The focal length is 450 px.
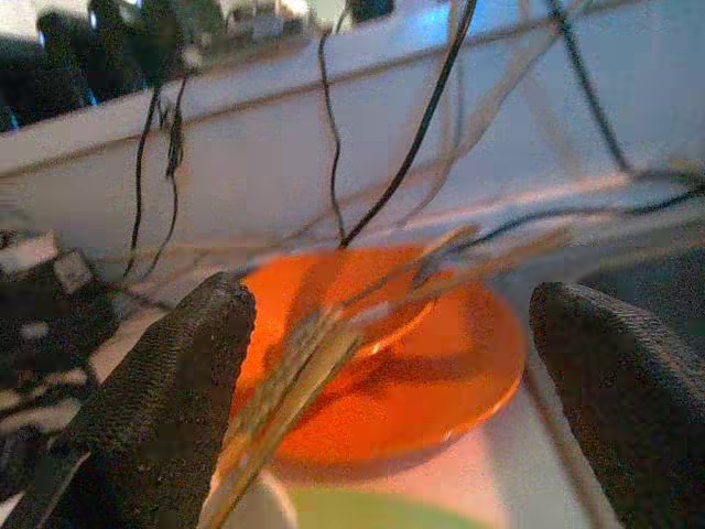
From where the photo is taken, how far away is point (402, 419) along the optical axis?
26.3 cm

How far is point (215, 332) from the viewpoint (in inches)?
3.21

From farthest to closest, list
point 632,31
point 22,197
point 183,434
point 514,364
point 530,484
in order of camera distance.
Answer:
point 22,197
point 632,31
point 514,364
point 530,484
point 183,434

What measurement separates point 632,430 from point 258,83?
1.383 feet

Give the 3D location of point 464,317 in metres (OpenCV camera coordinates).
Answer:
(0.083, 0.040, 0.341)

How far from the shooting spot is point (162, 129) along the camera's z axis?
444 mm

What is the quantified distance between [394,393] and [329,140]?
0.254 m

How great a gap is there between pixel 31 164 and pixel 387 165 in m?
0.379

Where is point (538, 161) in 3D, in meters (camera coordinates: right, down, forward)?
(0.179, -0.102, 0.437)

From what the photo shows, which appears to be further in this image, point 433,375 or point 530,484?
point 433,375

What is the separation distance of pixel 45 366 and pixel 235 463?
34.3 cm

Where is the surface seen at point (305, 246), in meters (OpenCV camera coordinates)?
(-0.053, -0.020, 0.475)

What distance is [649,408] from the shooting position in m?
0.064

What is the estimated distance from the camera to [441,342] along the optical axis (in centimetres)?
32.9

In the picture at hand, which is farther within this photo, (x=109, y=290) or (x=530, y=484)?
(x=109, y=290)

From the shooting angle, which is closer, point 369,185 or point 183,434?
point 183,434

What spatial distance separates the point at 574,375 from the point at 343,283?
11.48 inches

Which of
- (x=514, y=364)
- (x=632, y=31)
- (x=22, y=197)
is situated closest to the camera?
(x=514, y=364)

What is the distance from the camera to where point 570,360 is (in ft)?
0.278

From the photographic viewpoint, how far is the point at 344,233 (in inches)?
18.41

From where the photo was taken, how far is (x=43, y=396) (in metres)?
0.398

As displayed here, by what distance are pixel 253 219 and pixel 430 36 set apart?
24.6 centimetres

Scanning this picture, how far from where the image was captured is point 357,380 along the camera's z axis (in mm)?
304
